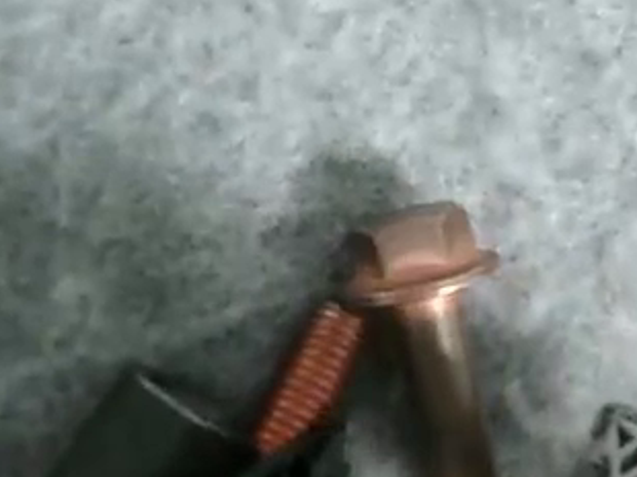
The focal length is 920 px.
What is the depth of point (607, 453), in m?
0.113
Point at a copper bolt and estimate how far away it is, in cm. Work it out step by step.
Pixel: (315, 377)
Edges: (277, 451), (347, 311)
Size in the image = √((347 − 277)² + (451 − 311)²) = 157 px
True size ≈ 2.0 cm
Depth = focal length × true size / size in the image = 920 × 2.0 / 157 = 11.7 cm
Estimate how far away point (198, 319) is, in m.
0.117
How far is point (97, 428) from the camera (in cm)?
10.6
